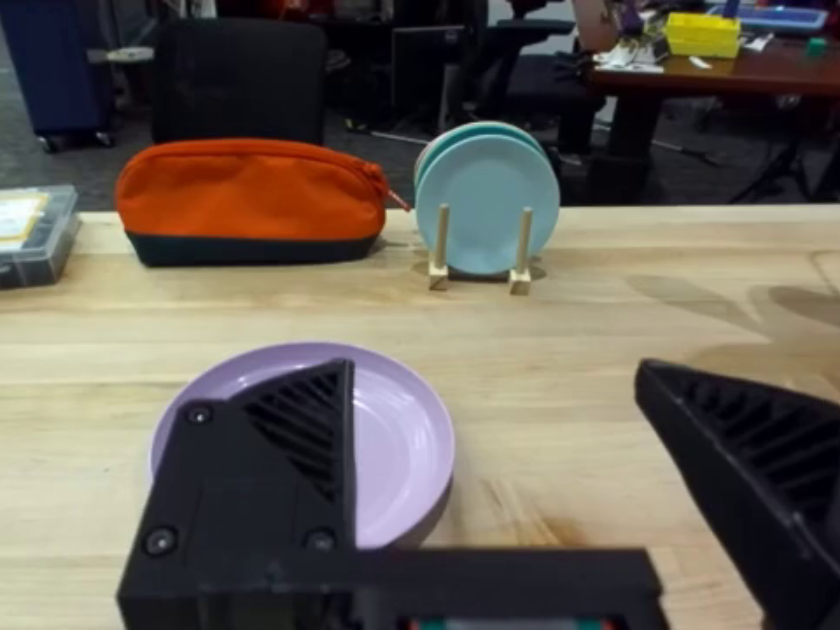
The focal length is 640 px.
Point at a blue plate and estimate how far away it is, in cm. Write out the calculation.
Position in the image: (492, 177)
Opposite edges: (425, 241), (549, 165)
Size in pixels = √((549 - 425)² + (241 - 165)²) = 145 px
Physical size ≈ 11.5 cm
Depth = focal length × physical size / size in pixels = 640 × 11.5 / 145 = 50.8 cm
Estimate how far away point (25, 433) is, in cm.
41.3
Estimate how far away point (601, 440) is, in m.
0.405
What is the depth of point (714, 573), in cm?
32.9
